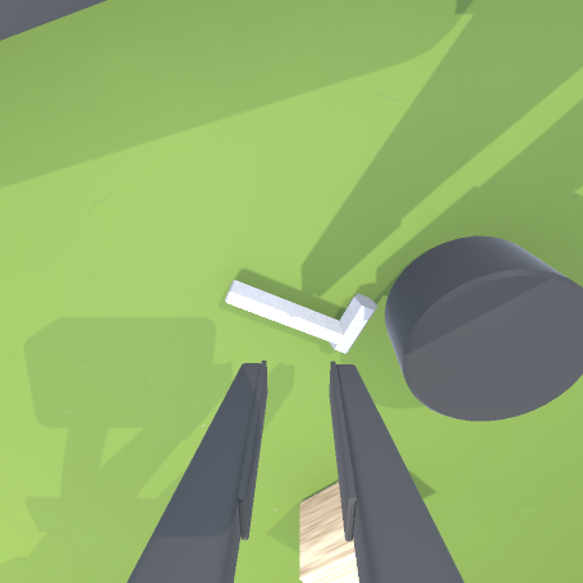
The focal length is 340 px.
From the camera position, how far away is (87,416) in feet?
0.478

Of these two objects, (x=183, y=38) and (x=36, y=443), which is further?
(x=36, y=443)

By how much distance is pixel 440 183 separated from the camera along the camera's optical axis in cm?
9.3

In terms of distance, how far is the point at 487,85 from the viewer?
0.081 meters

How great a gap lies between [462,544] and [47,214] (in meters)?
0.240

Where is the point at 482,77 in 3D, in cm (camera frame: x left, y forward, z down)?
(-4.8, 8.0, -5.4)

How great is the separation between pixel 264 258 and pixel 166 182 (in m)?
0.036

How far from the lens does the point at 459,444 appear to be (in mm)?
148

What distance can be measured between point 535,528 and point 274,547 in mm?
134

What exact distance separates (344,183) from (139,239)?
0.065 meters

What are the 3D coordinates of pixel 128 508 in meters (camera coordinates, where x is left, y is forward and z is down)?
(0.080, 0.178, 0.106)

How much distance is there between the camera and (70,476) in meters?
0.166

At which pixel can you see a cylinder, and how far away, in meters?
(489, 329), 0.087 meters

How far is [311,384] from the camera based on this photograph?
0.133 meters

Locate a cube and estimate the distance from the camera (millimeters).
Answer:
(327, 549), 144 millimeters

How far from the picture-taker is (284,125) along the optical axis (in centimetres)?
8.7

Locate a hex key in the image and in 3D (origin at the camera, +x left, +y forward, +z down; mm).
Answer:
(306, 316), at (-5, 110, 7)

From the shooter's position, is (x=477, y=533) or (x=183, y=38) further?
(x=477, y=533)

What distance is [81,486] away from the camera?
170mm
